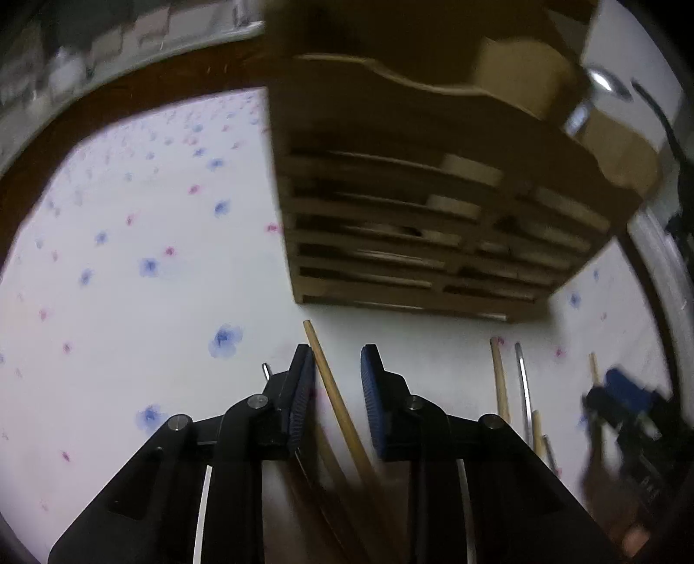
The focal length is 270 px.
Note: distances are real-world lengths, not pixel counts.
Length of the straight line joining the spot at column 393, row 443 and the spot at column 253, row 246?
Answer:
Approximately 132 millimetres.
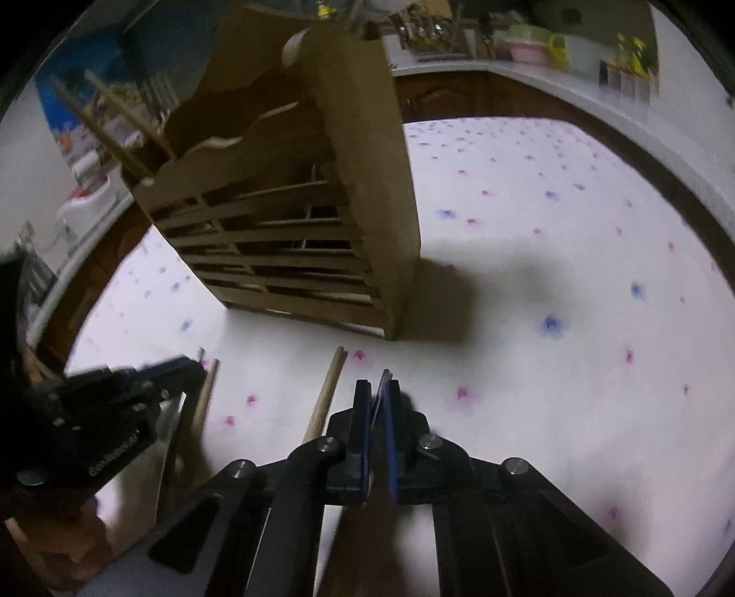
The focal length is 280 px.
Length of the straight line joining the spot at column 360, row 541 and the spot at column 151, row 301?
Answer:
Approximately 301 millimetres.
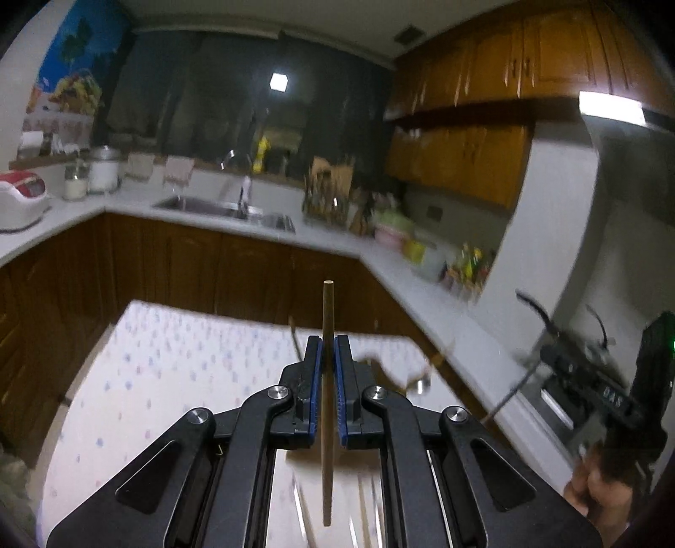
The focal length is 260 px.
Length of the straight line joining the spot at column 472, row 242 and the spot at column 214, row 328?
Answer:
Approximately 1321 millimetres.
